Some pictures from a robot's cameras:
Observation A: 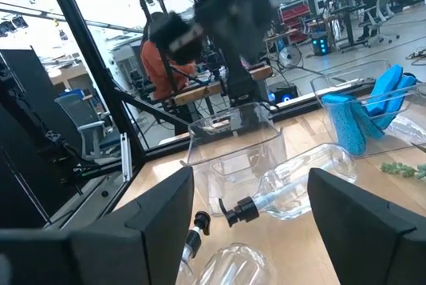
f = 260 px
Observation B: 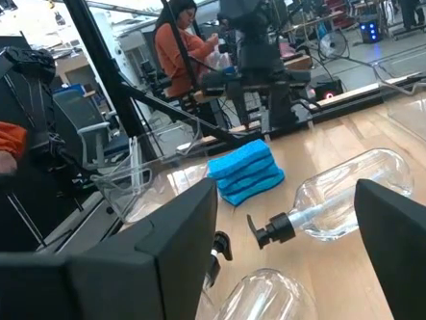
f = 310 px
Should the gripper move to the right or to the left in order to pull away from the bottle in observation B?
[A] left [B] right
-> A
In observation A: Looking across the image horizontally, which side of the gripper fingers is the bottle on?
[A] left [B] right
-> B
